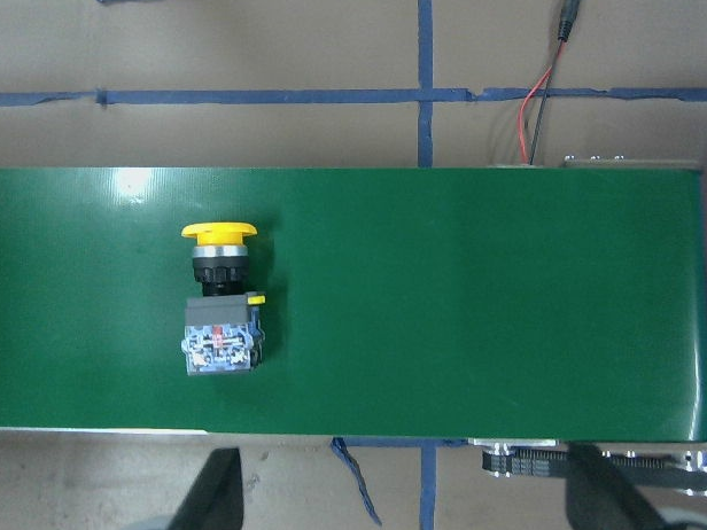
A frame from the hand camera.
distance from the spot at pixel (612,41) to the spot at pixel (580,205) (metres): 0.161
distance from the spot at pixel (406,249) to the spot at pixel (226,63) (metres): 0.206
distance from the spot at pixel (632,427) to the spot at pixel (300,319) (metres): 0.192
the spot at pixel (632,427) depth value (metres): 0.285
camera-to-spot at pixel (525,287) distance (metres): 0.298
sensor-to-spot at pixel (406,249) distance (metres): 0.303
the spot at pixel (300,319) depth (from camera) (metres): 0.303
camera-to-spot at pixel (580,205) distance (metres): 0.299
